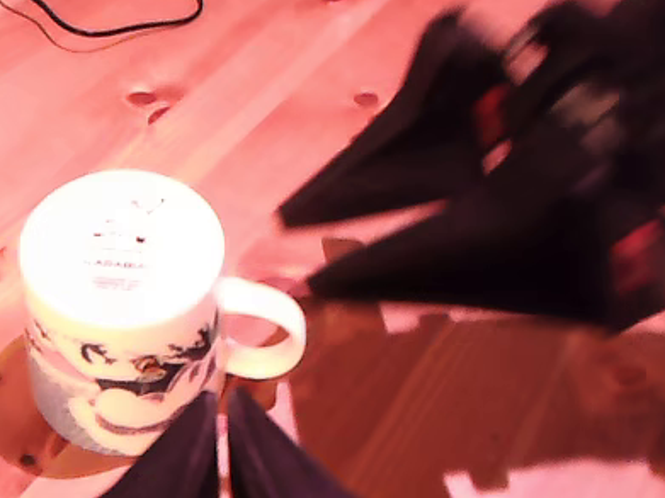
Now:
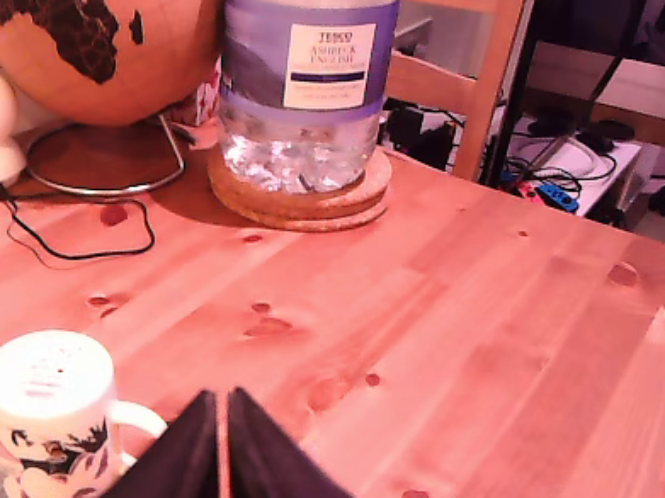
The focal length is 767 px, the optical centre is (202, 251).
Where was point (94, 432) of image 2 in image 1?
[203, 334]
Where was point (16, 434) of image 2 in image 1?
[88, 348]
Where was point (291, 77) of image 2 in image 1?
out of view
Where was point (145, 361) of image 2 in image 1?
[223, 188]
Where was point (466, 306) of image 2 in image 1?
hidden
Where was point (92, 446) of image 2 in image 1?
[200, 351]
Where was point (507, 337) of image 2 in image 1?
out of view
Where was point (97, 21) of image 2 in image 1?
out of view
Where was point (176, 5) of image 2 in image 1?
out of view
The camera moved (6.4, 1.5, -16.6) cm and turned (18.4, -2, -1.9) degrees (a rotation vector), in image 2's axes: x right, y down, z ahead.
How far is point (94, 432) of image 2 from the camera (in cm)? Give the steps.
In image 1: (203, 334)
Lens distortion: small
With the camera's turn undone = (203, 334) rotated by (-18.4, 2, 1.9) degrees = (224, 602)
Disparity in y = 602 - 432 = 170 px
Pixels from centre = 602 - 251 = 351 px
Depth = (focal length * move down - pixels from centre * move ahead) / disparity = (767 * 1.5 - 351 * (-16.6)) / 170 = (1150.5 - (-5826.6)) / 170 = 6977.1 / 170 = 41.0 cm
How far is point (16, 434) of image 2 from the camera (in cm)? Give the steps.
In image 1: (88, 348)
Lens distortion: small
With the camera's turn undone = (88, 348) rotated by (-18.4, 2, 1.9) degrees = (98, 613)
Disparity in y = 613 - 434 = 179 px
Pixels from centre = 613 - 251 = 362 px
Depth = (focal length * move down - pixels from centre * move ahead) / disparity = (767 * 1.5 - 362 * (-16.6)) / 179 = (1150.5 - (-6009.2)) / 179 = 7159.7 / 179 = 40.0 cm
